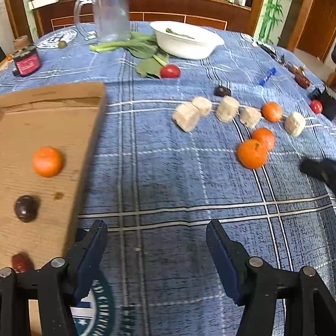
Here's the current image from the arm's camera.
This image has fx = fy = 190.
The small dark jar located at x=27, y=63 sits 11.0 inches from the camera.
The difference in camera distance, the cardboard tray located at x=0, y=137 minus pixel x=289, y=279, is 5.7 inches.
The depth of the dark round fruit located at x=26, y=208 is 5.6 inches.
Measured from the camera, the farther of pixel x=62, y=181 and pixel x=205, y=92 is pixel x=205, y=92.
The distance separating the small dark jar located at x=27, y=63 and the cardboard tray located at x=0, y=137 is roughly 7.6 inches.
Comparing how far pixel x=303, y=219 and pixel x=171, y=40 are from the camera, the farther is pixel x=171, y=40.
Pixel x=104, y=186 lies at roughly 7.4 inches from the camera.
